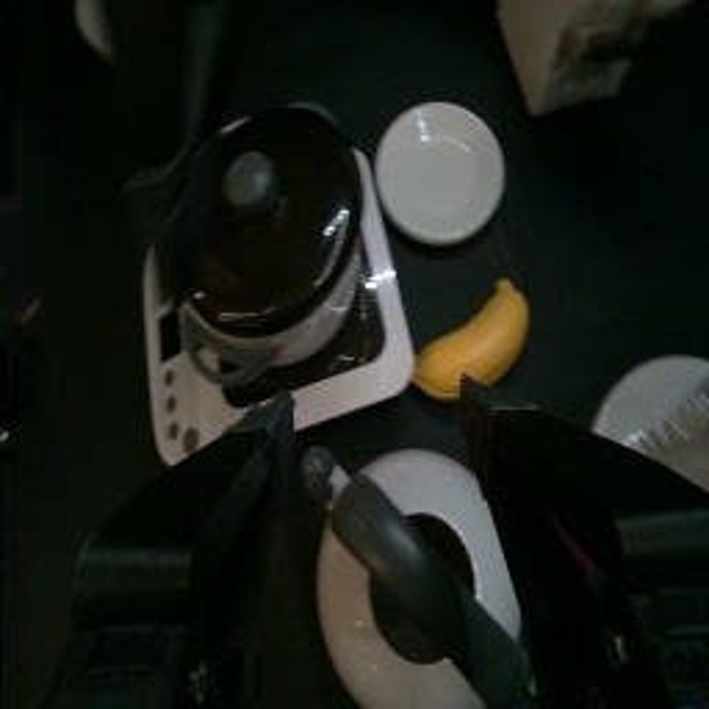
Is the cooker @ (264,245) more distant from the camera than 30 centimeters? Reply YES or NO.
NO
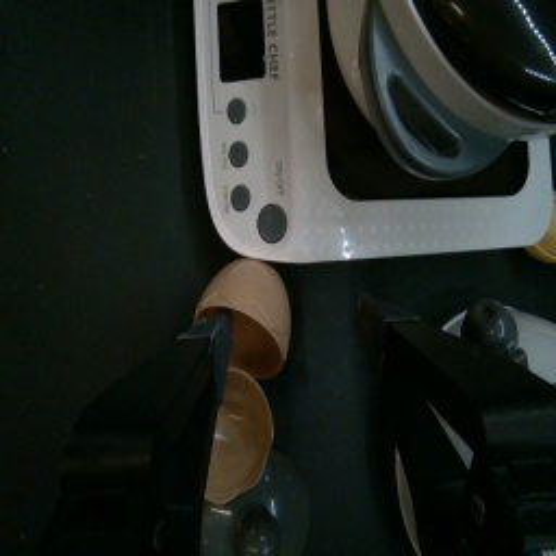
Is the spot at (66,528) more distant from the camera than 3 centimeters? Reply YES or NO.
YES
